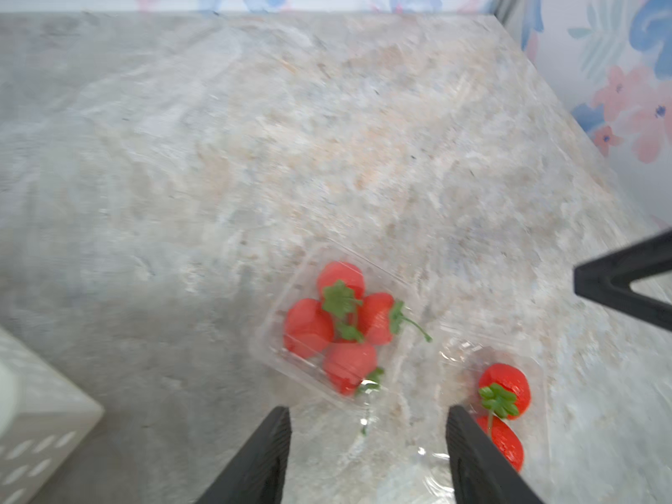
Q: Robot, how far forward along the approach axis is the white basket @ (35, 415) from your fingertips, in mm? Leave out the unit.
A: 28
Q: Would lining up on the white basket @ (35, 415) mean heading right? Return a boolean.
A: false
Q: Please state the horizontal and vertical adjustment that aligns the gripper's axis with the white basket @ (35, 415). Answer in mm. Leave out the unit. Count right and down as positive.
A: [-164, 39]
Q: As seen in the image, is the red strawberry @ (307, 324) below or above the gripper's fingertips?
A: above
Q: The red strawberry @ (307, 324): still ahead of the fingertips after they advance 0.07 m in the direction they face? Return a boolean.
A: true
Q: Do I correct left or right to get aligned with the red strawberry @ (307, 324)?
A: left
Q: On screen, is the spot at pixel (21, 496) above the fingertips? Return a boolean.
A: false
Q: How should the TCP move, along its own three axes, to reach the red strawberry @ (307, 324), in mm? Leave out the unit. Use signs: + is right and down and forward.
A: [-45, 47, 102]
